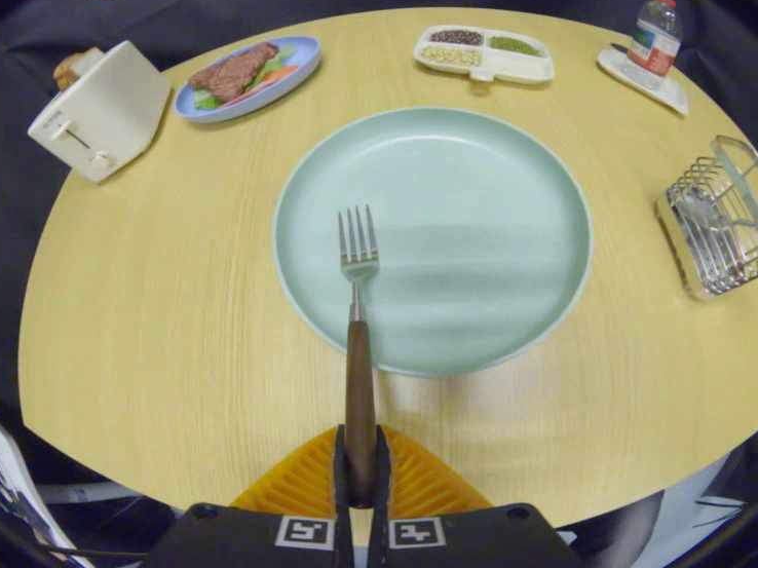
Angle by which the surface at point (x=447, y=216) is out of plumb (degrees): 88
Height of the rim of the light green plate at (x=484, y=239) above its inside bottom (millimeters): 22
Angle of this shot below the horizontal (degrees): 69
